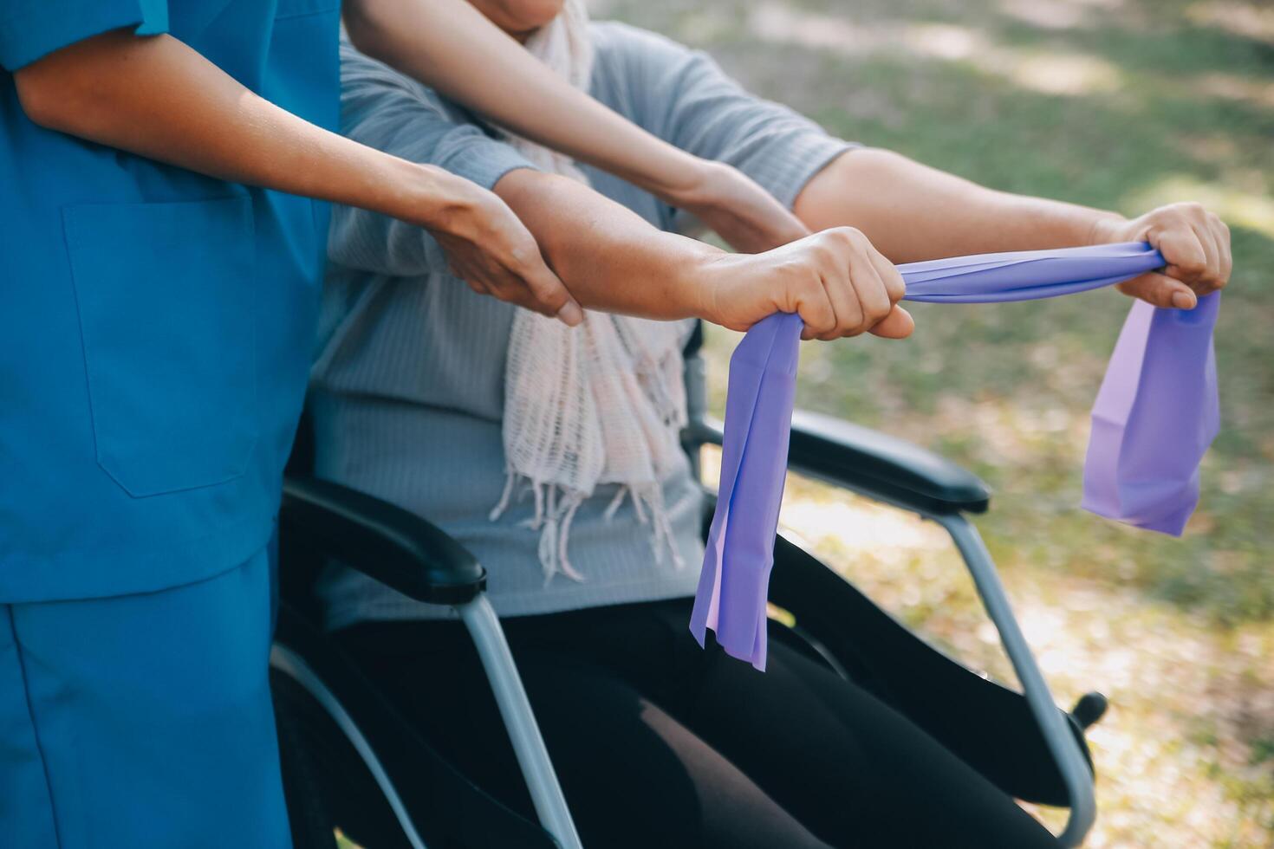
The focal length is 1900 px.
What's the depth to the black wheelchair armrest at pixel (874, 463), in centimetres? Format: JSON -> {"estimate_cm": 173}
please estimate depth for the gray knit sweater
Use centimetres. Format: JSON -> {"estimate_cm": 160}
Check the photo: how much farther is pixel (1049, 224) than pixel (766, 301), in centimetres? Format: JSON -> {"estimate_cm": 31}
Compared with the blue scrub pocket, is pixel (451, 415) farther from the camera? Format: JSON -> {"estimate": true}
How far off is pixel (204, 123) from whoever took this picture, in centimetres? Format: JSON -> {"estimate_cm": 128}
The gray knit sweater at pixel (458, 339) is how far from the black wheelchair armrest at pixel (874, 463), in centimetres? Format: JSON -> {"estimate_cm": 40}
